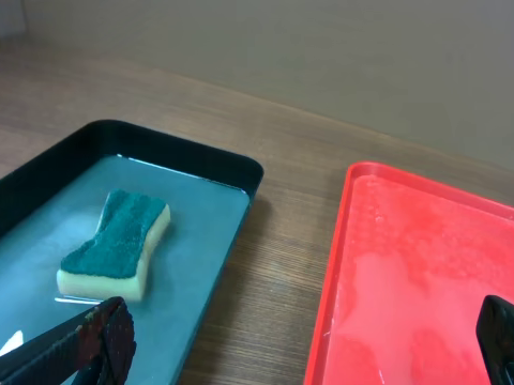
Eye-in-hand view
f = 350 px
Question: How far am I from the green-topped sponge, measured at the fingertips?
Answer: 19.9 cm

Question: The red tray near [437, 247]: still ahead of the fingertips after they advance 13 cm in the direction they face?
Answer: yes

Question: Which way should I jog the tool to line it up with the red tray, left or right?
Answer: right

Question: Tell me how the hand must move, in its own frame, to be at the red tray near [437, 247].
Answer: right: 15.0 cm, then down: 15.6 cm, then forward: 25.6 cm

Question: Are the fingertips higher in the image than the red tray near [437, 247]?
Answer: no

